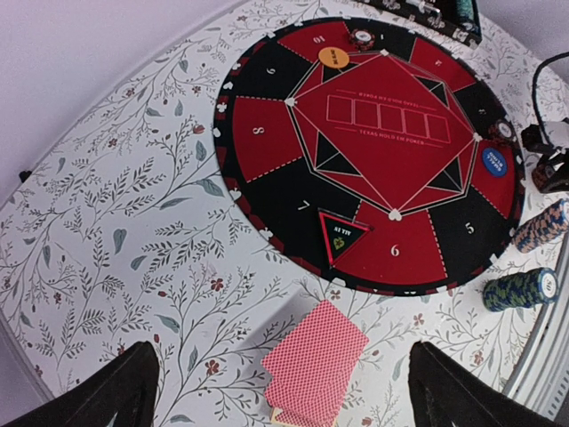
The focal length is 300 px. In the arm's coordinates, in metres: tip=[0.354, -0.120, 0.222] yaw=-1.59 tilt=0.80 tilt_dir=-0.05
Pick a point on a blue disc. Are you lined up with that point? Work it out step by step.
Blue disc: pixel (494, 162)
Going straight down, the gripper lands at: (276, 331)
Offset right in the image ≈ 0.323 m
Offset up in the image ≈ 0.211 m
Image right, in the arm's axes = (cos(yaw), sin(yaw)) = (cos(-1.59), sin(-1.59)) = (-0.019, -1.000)
Image up, in the arm's axes = (-sin(yaw), cos(yaw)) = (1.000, -0.019)
Move = offset right × image right + offset up × image up = 0.323 × (-0.019, -1.000) + 0.211 × (1.000, -0.019) = (0.205, -0.327) m
Goal = tip + move = (0.354, -0.120) + (0.205, -0.327) = (0.559, -0.447) m
Length of the move = √(0.205² + (-0.327)²) = 0.386 m
Lined up (within 0.02 m)? 0.386 ≥ 0.02, so no
